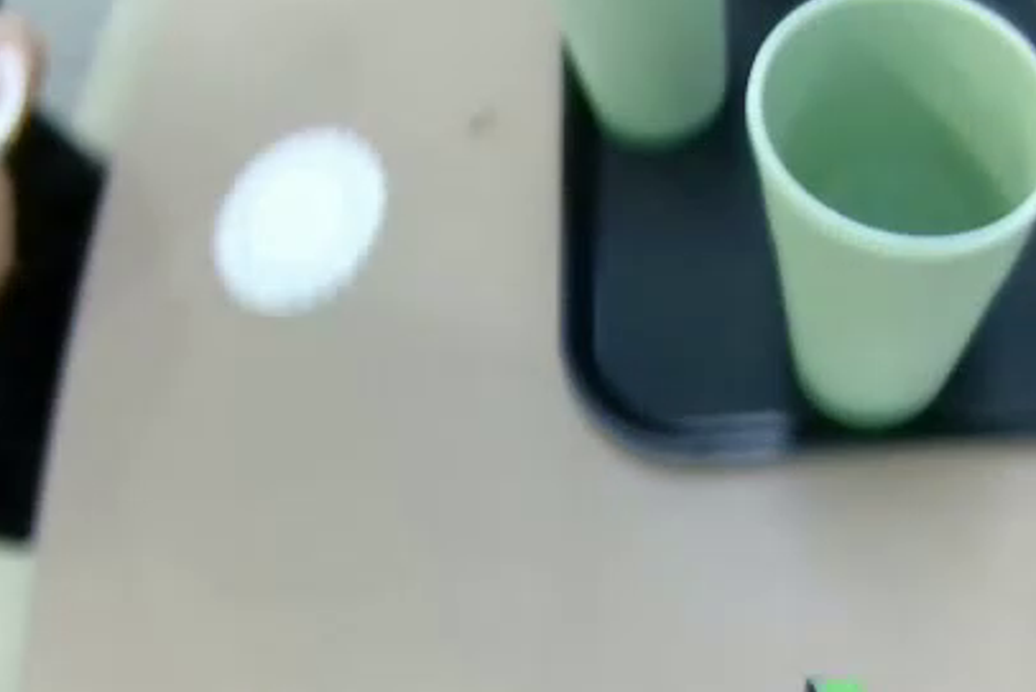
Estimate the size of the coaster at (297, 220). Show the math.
Actual size: about 11.0 cm
Edge pixels: (242, 306), (357, 134)
Apparent size = sqrt((357 - 242)^2 + (306 - 134)^2) = 207 px
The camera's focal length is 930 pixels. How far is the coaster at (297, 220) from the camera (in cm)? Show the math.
Depth = focal length * actual size / apparent size = 930 * 11.0 / 207 = 49.4 cm
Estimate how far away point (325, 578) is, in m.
0.404
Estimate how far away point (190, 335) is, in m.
0.472
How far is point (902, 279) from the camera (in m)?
0.220
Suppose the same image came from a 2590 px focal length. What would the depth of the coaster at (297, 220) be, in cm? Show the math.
Depth = focal length * actual size / apparent size = 2590 * 11.0 / 207 = 137.6 cm
